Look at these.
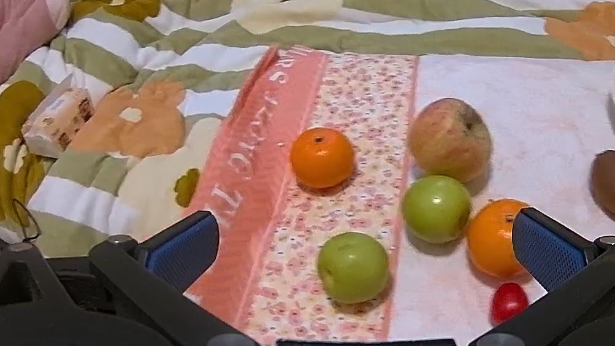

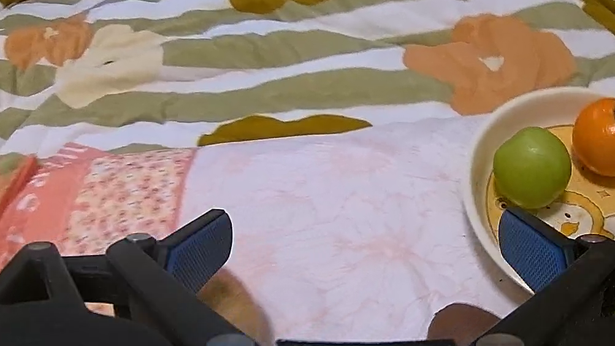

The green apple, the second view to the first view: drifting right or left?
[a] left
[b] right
[a]
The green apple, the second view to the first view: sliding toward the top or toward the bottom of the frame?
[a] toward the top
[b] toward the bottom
[b]
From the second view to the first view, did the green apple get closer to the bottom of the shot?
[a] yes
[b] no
[a]
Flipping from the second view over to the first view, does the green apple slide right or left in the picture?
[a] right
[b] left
[b]
